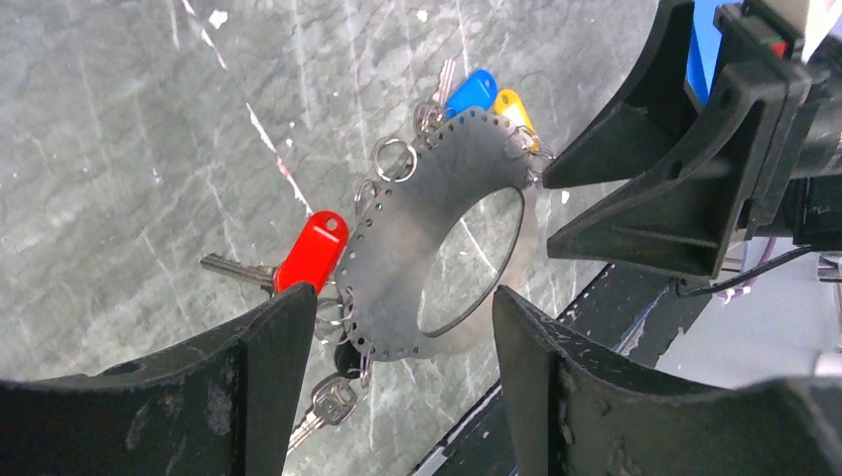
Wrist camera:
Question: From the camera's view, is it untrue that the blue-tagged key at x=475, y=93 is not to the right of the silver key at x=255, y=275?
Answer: Yes

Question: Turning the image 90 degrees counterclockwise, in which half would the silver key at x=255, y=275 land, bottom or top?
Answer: Bottom

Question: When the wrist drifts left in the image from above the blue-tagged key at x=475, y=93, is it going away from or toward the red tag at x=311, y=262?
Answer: Toward

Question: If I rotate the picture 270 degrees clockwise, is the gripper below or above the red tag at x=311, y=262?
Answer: Above

